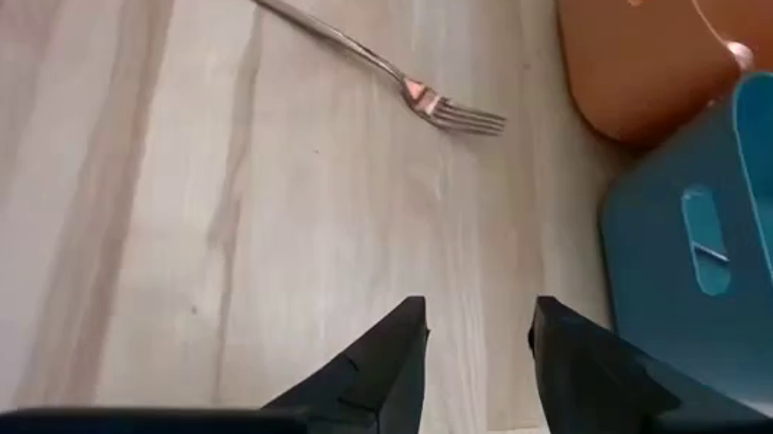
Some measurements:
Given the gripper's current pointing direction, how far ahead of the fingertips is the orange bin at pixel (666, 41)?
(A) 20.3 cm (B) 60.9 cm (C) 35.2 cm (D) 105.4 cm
A
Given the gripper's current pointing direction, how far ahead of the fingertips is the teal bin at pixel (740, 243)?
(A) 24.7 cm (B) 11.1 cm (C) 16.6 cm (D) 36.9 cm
B
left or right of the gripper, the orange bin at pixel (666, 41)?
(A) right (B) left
A
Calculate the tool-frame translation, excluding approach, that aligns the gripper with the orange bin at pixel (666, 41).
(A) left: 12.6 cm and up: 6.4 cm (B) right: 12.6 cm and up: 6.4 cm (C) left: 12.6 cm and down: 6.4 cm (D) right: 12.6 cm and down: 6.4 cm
B
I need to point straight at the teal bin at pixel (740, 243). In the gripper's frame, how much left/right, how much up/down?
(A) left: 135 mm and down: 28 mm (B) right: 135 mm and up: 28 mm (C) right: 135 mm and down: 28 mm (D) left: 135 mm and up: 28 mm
C
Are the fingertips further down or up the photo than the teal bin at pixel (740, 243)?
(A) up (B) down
B
